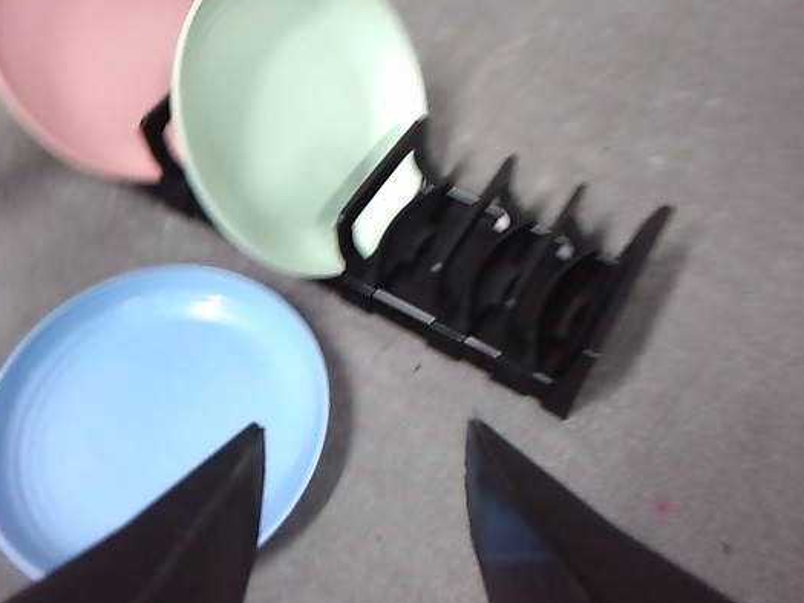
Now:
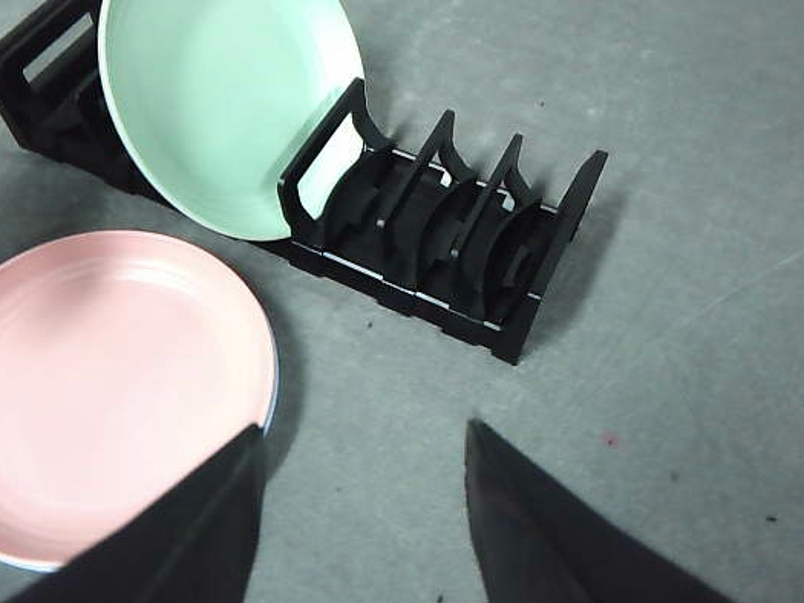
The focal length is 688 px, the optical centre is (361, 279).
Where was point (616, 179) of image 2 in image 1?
[677, 232]
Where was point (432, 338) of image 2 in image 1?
[481, 386]
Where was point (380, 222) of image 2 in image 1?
[435, 267]
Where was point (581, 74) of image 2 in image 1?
[645, 120]
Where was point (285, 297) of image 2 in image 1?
[334, 334]
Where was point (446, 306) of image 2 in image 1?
[496, 354]
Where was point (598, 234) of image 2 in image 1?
[656, 289]
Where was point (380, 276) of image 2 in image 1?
[431, 318]
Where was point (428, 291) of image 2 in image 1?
[478, 337]
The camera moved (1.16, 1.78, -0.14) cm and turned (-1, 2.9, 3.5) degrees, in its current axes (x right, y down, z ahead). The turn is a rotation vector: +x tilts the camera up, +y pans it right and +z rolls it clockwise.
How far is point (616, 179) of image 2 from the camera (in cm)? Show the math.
In image 1: (677, 232)
Lens distortion: small
With the camera's turn undone = (677, 232) rotated by (1, -2.9, -3.5) degrees = (633, 203)
Shift in y = 203 - 179 = 24 px
Pixels from centre = 203 - 279 = -76 px
Depth = (focal length · move down - pixels from centre · move ahead) / shift = (688 · 1.78 - (-76) · (-0.14)) / 24 = (1224.64 - 10.64) / 24 = 1214 / 24 = 50.6 cm
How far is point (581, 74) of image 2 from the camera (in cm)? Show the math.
In image 1: (645, 120)
Lens distortion: small
With the camera's turn undone = (645, 120) rotated by (1, -2.9, -3.5) degrees = (596, 95)
Shift in y = 95 - 74 = 21 px
Pixels from centre = 95 - 279 = -184 px
Depth = (focal length · move down - pixels from centre · move ahead) / shift = (688 · 1.78 - (-184) · (-0.14)) / 21 = (1224.64 - 25.76) / 21 = 1198.88 / 21 = 57.1 cm
